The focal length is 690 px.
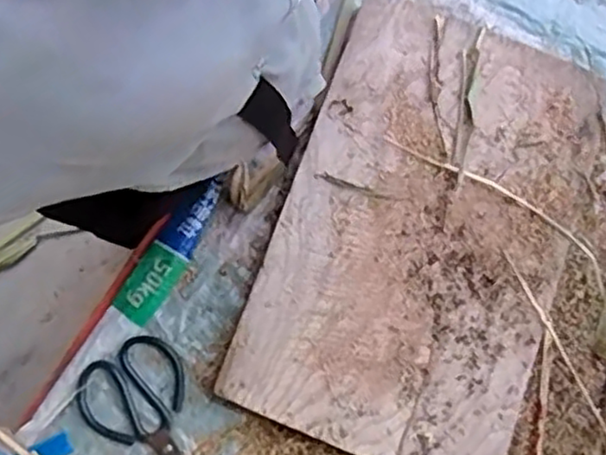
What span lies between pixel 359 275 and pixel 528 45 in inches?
13.44

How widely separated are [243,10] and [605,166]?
1.976ft

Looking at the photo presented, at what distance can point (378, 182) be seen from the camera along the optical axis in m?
0.747

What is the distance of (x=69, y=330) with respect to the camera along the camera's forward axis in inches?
51.02

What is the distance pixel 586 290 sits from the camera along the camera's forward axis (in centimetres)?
77.1

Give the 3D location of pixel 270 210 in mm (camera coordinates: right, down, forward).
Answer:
(-37, -19, 781)

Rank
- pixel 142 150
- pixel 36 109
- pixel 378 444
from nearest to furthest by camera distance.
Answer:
pixel 36 109 < pixel 142 150 < pixel 378 444

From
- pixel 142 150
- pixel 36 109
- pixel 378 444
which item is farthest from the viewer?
pixel 378 444

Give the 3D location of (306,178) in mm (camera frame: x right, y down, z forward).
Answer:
(4, -53, 746)

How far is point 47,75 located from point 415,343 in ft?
1.715

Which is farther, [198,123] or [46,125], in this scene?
[198,123]

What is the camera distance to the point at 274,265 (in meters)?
0.729

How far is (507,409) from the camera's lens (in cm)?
71.4

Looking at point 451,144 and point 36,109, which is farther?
point 451,144

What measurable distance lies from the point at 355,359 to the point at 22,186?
1.505ft

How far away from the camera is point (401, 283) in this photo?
2.395 ft

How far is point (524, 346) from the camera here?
722mm

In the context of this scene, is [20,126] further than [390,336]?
No

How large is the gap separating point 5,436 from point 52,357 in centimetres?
58.7

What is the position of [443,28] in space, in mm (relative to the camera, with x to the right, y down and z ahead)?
(161, -228, 785)

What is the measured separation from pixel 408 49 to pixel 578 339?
37.3 cm

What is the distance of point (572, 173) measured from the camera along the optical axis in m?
0.758

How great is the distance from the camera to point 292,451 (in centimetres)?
73.1
